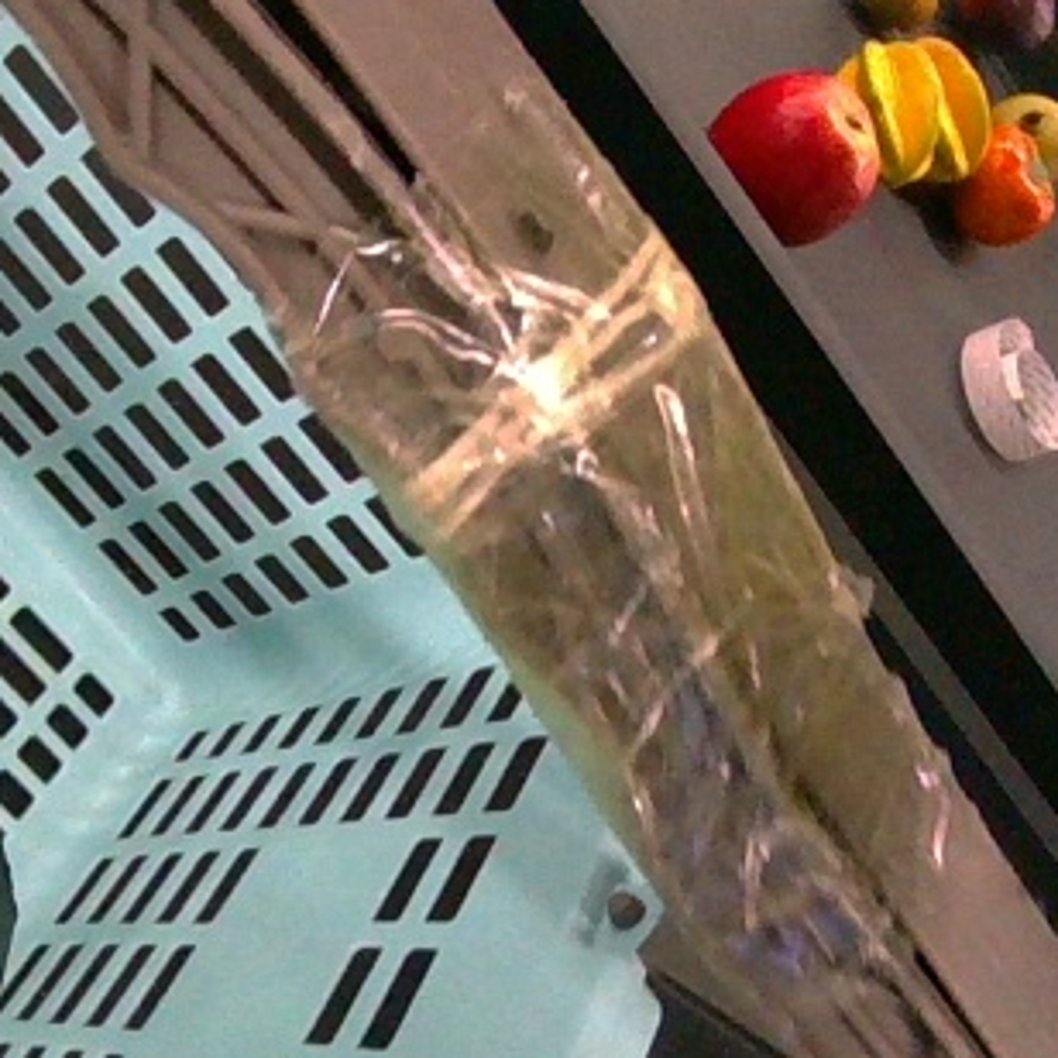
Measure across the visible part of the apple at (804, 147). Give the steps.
Actual size ≈ 9.5 cm
Opposite edges: (759, 83), (852, 215)
Apparent size = sqrt((852 - 759)^2 + (215 - 83)^2) = 161 px
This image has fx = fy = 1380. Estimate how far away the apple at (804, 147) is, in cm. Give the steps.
Distance from the camera = focal length * actual size / apparent size = 1380 * 9.5 / 161 = 81.4 cm
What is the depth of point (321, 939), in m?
0.29
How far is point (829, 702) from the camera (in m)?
0.10
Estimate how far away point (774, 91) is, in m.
0.81
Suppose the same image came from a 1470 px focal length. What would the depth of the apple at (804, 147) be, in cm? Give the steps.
Distance from the camera = focal length * actual size / apparent size = 1470 * 9.5 / 161 = 86.7 cm
